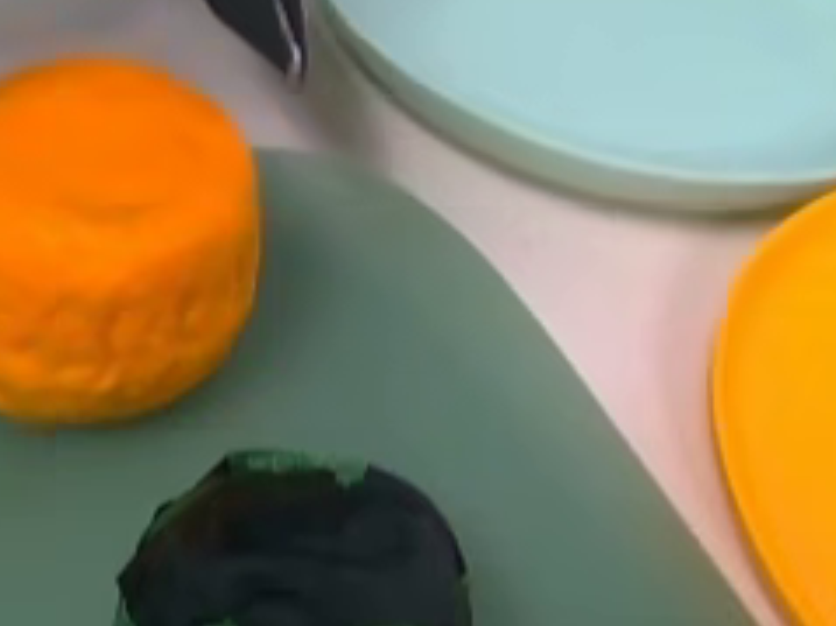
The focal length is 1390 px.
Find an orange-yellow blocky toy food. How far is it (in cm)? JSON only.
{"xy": [82, 253], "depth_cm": 24.0}
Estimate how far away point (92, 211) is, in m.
0.245
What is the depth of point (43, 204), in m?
0.244
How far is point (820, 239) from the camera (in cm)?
34.1
